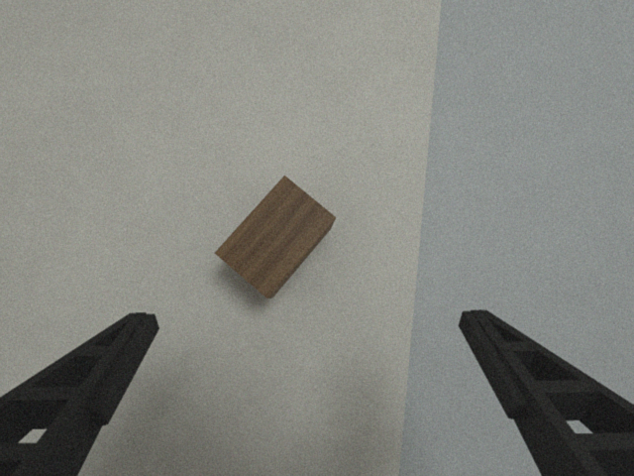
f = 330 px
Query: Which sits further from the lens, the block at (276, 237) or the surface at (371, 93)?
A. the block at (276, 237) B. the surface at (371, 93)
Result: B. the surface at (371, 93)
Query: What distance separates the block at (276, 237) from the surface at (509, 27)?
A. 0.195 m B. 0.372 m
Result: A. 0.195 m
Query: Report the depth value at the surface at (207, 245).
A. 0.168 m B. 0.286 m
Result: A. 0.168 m
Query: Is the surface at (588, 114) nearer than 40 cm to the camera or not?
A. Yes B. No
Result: A. Yes
